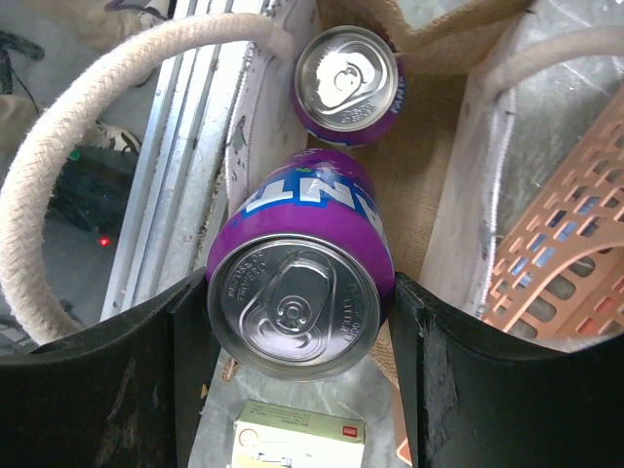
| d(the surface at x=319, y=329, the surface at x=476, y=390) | 5.8 cm. |
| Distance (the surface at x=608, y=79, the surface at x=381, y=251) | 28.5 cm. |
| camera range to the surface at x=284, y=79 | 20.5 cm. |
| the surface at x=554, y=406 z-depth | 5.2 cm. |
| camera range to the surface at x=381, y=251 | 12.4 cm. |
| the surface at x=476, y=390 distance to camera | 6.9 cm. |
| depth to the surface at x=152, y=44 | 11.8 cm. |
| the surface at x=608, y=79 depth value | 28.7 cm. |
